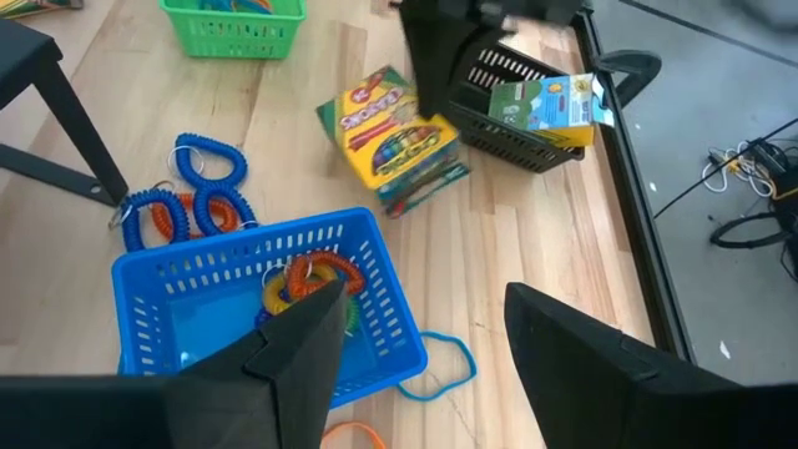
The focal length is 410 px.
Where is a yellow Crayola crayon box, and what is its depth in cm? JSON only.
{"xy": [397, 145], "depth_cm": 28.8}
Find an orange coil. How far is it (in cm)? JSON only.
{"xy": [222, 210], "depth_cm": 29.8}
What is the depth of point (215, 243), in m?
0.235
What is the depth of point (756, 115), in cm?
234.3
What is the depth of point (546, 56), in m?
0.524
